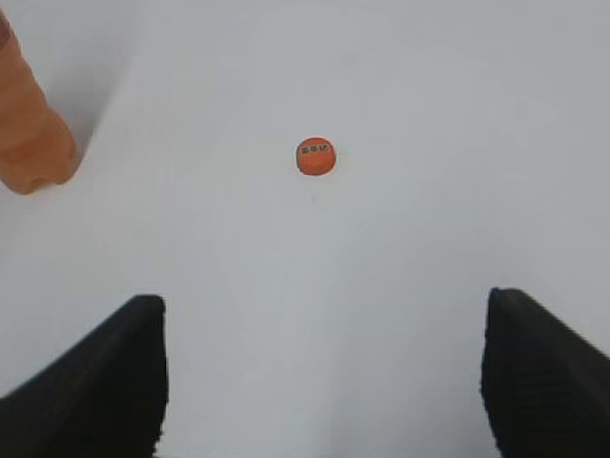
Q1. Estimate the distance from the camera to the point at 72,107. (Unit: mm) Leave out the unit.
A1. 517

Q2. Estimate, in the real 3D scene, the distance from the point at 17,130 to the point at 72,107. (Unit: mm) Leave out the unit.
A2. 95

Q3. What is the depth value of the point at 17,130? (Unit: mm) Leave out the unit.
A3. 428

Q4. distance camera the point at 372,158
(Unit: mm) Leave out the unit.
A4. 463

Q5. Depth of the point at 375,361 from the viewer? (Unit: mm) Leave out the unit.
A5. 372

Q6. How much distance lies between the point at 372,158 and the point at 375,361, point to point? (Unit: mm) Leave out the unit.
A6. 163

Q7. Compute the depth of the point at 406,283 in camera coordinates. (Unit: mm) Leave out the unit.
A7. 400

